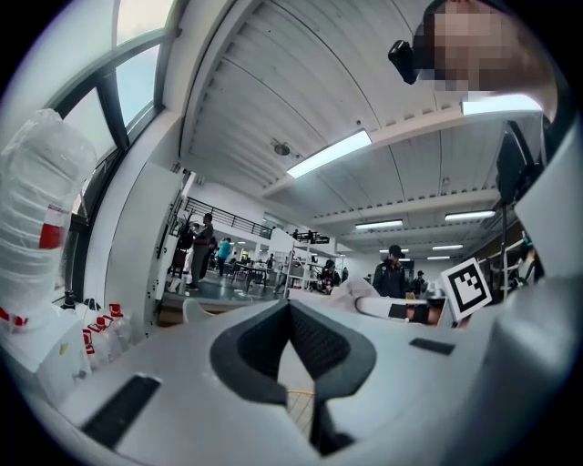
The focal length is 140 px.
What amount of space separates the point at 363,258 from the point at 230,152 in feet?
18.174

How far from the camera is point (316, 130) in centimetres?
151.0

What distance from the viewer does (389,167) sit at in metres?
1.796

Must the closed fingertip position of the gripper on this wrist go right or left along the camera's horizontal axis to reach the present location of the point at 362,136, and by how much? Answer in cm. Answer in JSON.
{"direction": "right", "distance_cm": 72.7}

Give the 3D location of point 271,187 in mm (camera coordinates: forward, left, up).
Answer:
(2829, 356, 989)

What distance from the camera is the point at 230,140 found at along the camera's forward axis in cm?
183.7

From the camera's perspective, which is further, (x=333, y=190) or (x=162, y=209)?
(x=333, y=190)

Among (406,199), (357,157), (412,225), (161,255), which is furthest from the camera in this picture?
(412,225)

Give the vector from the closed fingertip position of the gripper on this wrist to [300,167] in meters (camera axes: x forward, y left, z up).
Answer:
(1.655, -0.149, 0.948)

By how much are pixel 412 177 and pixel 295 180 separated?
2091mm

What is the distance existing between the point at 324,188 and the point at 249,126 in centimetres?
184.3

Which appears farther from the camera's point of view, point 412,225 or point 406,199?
point 412,225

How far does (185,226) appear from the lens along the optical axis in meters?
2.416

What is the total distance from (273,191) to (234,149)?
1141 millimetres

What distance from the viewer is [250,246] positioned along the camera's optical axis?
466.8 centimetres

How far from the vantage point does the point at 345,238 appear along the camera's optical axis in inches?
172.58

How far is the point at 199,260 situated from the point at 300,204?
2761mm

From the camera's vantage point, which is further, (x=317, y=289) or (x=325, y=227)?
(x=325, y=227)

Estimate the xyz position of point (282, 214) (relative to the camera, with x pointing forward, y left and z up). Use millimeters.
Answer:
(3607, 154, 504)

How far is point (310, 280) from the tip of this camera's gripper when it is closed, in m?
3.352

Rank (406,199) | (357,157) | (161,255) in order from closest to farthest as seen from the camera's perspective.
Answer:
(161,255) < (357,157) < (406,199)

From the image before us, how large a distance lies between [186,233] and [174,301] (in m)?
1.352

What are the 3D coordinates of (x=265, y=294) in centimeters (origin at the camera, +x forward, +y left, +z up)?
(364.8, 64.9, -172.5)

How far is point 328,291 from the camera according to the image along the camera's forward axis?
263.6 cm

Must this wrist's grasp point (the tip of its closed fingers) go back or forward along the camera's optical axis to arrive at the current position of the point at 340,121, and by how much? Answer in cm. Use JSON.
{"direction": "forward", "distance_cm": 120.0}

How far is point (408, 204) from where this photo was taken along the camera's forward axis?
95.83 inches

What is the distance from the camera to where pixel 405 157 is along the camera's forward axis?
58.62 inches
